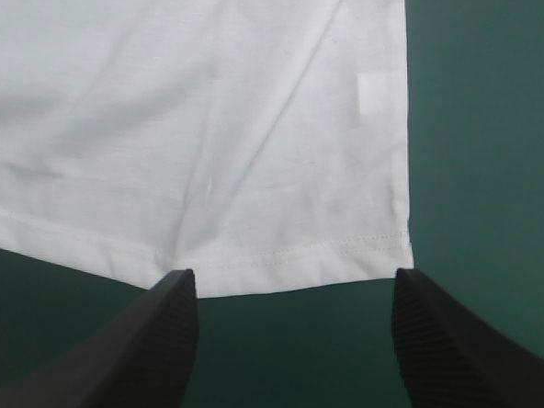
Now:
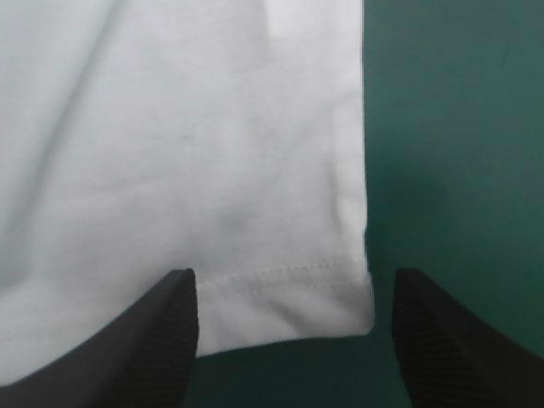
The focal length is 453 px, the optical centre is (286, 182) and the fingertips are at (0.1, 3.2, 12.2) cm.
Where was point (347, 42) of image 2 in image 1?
[400, 118]
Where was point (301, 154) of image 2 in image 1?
[373, 175]
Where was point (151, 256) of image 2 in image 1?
[287, 226]
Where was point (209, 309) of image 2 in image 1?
[317, 260]
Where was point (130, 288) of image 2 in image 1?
[274, 244]
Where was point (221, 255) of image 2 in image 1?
[326, 228]
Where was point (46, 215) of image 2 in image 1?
[236, 200]
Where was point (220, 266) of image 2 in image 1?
[325, 235]
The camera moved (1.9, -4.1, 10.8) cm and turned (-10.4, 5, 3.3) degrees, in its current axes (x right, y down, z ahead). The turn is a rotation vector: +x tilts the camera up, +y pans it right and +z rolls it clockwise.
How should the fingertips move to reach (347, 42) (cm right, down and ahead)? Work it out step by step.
Same point in image 1: (400, 118)
Lens distortion: small
With the camera's turn undone = (400, 118) rotated by (10.4, -5, -3.3) degrees = (356, 27)
Disparity in y = 27 − 42 = -15 px
Pixels from centre = 27 − 182 = -155 px
Depth = (focal length × move down − pixels from centre × move ahead) / disparity = (453 × (-4.1) − (-155) × 10.8) / (-15) = (-1857.3 − (-1674)) / (-15) = -183.3 / (-15) = 12.2 cm
Right of the camera = (x − centre x) × depth / focal length = (347 − 286) × 12.2 / 453 = 1.6 cm
Down from the camera = (y − centre y) × depth / focal length = (42 − 182) × 12.2 / 453 = -3.8 cm
From the fingertips = (right, down, depth) − fingertips = (1.6, -3.8, 12.2) − (0.1, 3.2, 12.2) = (1.5, -7.0, 0.0) cm
Between the fingers? no
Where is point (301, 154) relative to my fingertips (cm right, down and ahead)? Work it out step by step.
Same point in image 1: (373, 175)
Lens distortion: small
With the camera's turn undone = (373, 175) rotated by (10.4, -5, -3.3) degrees = (331, 88)
Disparity in y = 88 − 154 = -66 px
Pixels from centre = 88 − 182 = -94 px
Depth = (focal length × move down − pixels from centre × move ahead) / disparity = (453 × (-4.1) − (-94) × 10.8) / (-66) = (-1857.3 − (-1015.2)) / (-66) = -842.1 / (-66) = 12.8 cm
Right of the camera = (x − centre x) × depth / focal length = (301 − 286) × 12.8 / 453 = 0.4 cm
Down from the camera = (y − centre y) × depth / focal length = (154 − 182) × 12.8 / 453 = -0.8 cm
From the fingertips = (right, down, depth) − fingertips = (0.4, -0.8, 12.8) − (0.1, 3.2, 12.2) = (0.3, -4.0, 0.6) cm
Between the fingers? no
